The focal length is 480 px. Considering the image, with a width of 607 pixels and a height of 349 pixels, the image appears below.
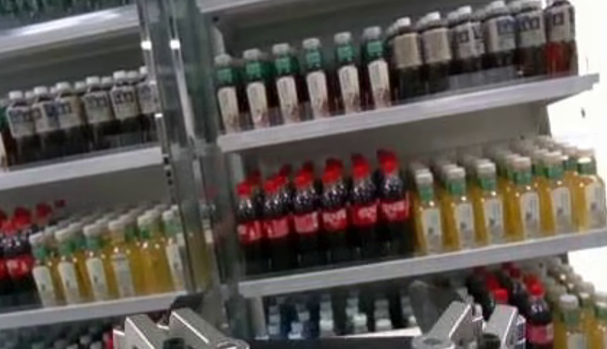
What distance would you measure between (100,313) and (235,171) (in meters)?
0.514

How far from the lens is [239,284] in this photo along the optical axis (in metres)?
1.149

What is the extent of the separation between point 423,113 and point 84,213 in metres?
1.019

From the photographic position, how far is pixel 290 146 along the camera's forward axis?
144.3 centimetres

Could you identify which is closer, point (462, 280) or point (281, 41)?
point (462, 280)

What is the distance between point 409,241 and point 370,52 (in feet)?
1.511

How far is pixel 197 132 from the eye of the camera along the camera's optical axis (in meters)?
1.094

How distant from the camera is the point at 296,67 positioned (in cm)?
118.5

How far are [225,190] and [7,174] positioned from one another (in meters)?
0.552

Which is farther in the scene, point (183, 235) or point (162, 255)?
point (162, 255)

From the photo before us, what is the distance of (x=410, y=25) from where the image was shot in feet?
3.778

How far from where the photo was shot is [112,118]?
1.223 m

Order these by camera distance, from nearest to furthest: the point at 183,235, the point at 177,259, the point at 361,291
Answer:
1. the point at 183,235
2. the point at 177,259
3. the point at 361,291

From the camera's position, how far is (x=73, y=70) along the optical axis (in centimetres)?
148.0

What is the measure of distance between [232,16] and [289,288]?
28.07 inches

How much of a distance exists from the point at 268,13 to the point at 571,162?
2.771 ft

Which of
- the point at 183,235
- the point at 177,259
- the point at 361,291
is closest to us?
the point at 183,235

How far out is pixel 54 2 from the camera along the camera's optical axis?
124.9 centimetres

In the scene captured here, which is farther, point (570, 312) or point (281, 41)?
point (281, 41)

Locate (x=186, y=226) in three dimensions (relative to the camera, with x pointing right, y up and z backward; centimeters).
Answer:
(-25.8, -11.5, -105.2)

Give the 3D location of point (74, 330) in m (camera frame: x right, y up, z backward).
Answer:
(-0.687, -0.469, -1.418)

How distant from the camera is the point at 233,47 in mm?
1429

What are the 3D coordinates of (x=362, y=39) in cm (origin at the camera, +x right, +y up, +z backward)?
(14.4, 32.5, -117.5)
